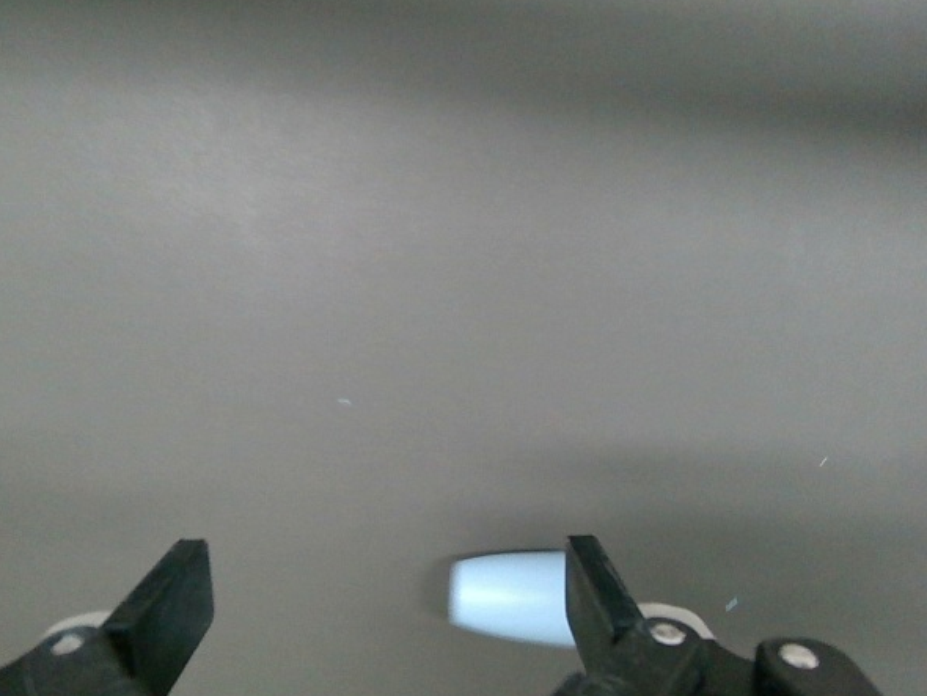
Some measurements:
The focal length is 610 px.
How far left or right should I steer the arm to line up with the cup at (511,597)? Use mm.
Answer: 80mm right
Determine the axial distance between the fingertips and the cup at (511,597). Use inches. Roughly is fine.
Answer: about 13in
